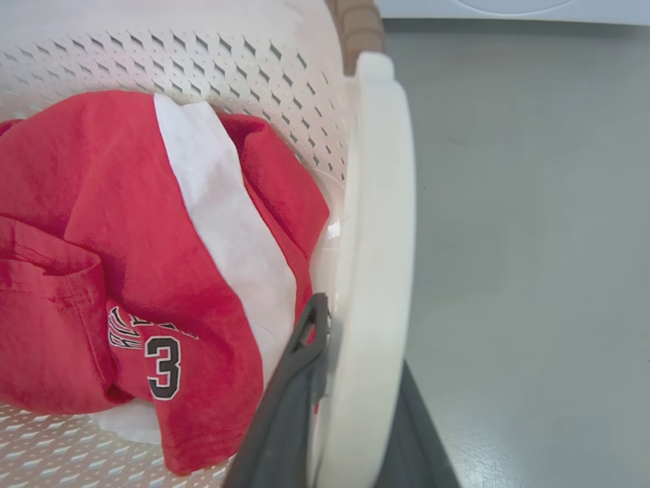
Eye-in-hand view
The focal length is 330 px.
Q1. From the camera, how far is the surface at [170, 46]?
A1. I'd say 14.5 cm.

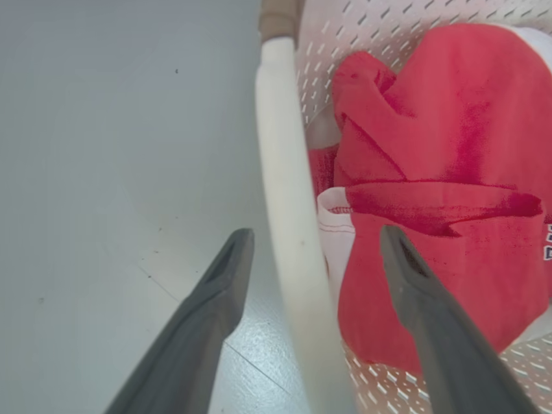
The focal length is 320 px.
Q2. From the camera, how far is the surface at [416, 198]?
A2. I'd say 14.0 cm.

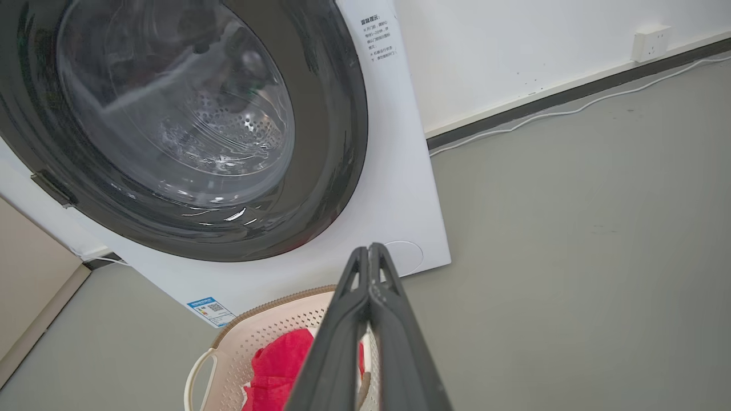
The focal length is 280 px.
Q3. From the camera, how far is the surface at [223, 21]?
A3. I'd say 30.0 cm.

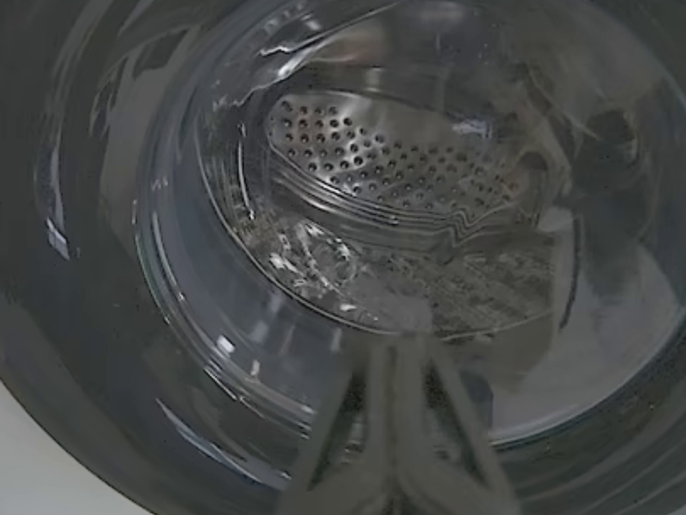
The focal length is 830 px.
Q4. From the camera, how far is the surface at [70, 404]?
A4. I'd say 47.8 cm.

